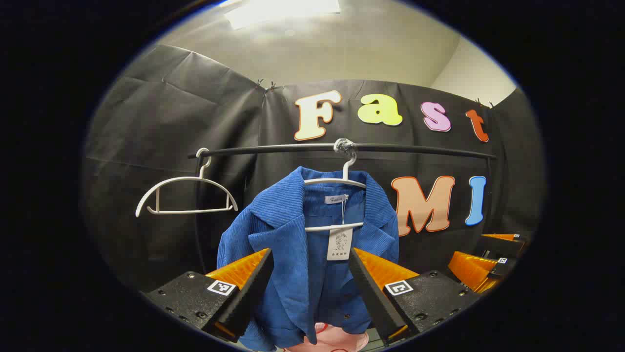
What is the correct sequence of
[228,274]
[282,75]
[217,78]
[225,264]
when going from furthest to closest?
[282,75] → [217,78] → [225,264] → [228,274]

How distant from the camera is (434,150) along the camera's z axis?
257 mm

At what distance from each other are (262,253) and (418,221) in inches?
24.42

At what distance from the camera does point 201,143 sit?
518 millimetres

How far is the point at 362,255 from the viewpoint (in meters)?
0.12

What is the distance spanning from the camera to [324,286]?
10.76 inches

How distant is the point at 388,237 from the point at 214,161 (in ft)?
2.32

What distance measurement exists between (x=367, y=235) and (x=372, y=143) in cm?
54.0

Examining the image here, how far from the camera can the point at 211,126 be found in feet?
1.86

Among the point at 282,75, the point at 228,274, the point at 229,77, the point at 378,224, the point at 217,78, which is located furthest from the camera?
the point at 282,75

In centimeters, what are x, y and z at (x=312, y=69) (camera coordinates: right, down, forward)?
(0.1, -106.0, 102.2)

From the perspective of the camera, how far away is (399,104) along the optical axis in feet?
2.17

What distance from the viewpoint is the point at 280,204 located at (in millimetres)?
186

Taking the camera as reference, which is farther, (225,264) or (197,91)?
(197,91)

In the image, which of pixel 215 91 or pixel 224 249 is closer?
pixel 224 249

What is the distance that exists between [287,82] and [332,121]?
66.4 centimetres

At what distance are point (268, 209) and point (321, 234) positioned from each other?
0.14 m

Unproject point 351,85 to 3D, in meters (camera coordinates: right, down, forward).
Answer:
(0.246, -0.659, 0.786)

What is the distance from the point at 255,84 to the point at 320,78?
1.642 ft

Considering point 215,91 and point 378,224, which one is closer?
point 378,224

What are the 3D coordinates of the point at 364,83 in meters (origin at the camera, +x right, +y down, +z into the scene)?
(0.327, -0.668, 0.760)

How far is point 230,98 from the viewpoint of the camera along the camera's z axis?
26.55 inches

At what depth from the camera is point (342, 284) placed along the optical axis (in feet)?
0.88
